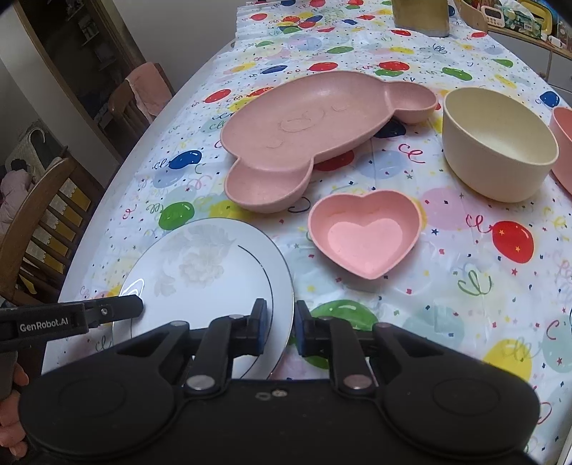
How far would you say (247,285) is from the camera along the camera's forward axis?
167mm

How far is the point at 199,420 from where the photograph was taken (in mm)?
44

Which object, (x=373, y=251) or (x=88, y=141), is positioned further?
(x=88, y=141)

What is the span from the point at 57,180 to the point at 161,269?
0.682 meters

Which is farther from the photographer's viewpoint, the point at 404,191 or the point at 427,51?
the point at 427,51

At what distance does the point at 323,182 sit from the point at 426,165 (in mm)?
96

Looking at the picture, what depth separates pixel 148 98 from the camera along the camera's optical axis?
85.9 centimetres

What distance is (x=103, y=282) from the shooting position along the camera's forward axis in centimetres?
23.8

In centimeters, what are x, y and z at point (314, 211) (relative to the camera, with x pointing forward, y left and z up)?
(18.2, -2.3, 2.2)

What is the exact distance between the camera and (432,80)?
0.909 ft

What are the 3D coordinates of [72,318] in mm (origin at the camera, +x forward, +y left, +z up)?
(130, 137, -49)

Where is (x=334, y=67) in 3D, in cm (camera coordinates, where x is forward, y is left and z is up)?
(35.4, -8.7, 28.3)

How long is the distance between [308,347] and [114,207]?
0.327 m

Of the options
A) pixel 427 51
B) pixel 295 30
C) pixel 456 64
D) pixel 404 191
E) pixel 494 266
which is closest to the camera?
pixel 494 266

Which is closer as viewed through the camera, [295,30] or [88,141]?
[295,30]

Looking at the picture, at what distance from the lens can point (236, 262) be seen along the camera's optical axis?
17.7cm

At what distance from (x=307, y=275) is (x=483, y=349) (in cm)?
13.1

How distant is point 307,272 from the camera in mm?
183

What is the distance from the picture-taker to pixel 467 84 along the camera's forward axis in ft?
0.843

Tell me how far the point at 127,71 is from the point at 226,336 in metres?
3.004

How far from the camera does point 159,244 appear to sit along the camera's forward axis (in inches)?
8.10

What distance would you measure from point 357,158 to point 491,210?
12.9 cm

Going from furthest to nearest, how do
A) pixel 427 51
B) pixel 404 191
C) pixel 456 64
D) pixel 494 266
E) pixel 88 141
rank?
1. pixel 88 141
2. pixel 427 51
3. pixel 456 64
4. pixel 404 191
5. pixel 494 266
